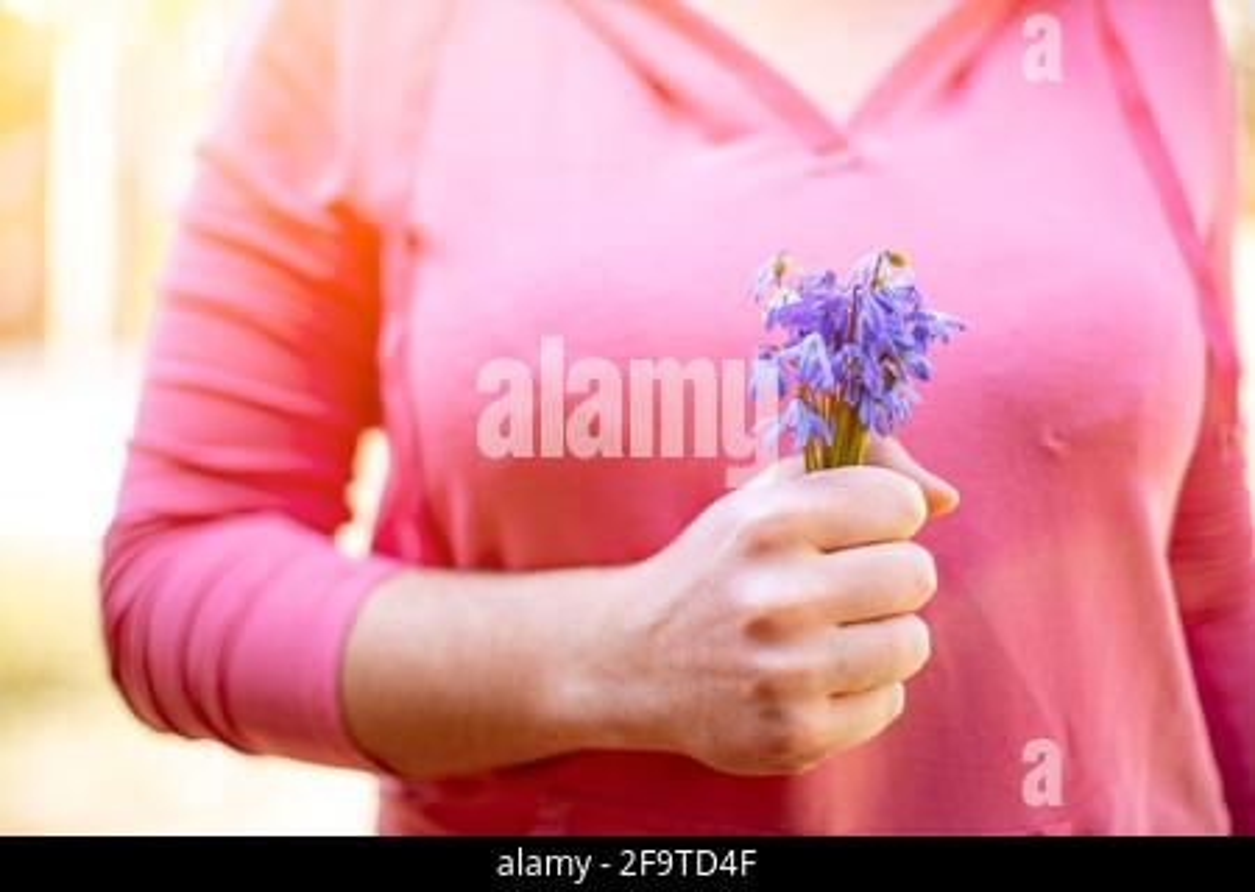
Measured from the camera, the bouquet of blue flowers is 29.4in away.
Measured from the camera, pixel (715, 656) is 31.3in away.
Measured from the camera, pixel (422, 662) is 33.3in away.
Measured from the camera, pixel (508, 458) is 32.5in away.
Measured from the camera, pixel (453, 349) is 32.6in away.
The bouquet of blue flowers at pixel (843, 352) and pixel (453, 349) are 6.1in apart.
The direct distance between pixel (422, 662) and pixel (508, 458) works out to 3.3in.
